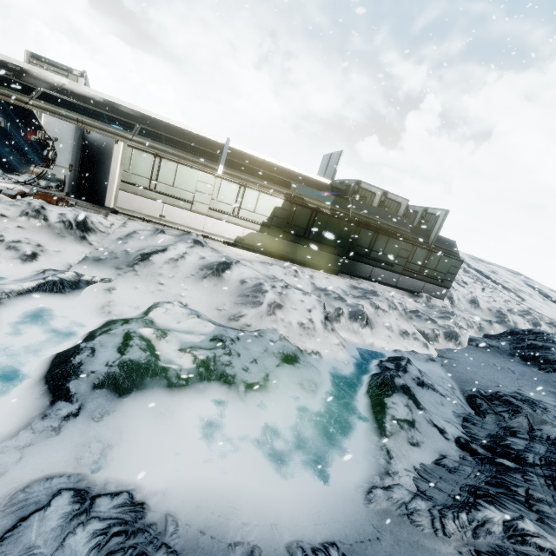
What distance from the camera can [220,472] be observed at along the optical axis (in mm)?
3971

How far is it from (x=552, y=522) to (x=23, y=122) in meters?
28.1

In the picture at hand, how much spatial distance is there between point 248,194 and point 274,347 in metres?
7.91

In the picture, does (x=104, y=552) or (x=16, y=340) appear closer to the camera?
(x=104, y=552)

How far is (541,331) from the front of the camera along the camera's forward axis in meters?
13.5

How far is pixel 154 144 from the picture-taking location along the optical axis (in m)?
11.7

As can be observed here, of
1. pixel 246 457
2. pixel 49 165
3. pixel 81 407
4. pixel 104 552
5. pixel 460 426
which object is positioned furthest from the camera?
pixel 49 165

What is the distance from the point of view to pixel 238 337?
22.5 feet

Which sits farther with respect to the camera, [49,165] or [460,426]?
[49,165]

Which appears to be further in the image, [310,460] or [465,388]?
[465,388]

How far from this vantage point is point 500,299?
2519 centimetres

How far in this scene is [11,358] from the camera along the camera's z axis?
15.6 ft

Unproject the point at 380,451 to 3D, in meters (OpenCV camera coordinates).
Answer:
(1.86, 3.17, 5.08)

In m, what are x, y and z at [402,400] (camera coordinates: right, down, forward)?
(2.86, 2.80, 6.38)

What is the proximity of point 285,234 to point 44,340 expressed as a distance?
1004 centimetres

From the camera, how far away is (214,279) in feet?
29.6

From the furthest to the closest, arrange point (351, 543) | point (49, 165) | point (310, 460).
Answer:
point (49, 165)
point (310, 460)
point (351, 543)

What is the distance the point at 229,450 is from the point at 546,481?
506cm

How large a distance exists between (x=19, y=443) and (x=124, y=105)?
48.3 ft

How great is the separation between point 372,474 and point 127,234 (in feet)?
34.3

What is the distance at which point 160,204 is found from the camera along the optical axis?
1197 centimetres

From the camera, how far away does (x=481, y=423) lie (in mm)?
6656

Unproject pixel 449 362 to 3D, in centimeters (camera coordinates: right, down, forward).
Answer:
(629, 311, 1020)
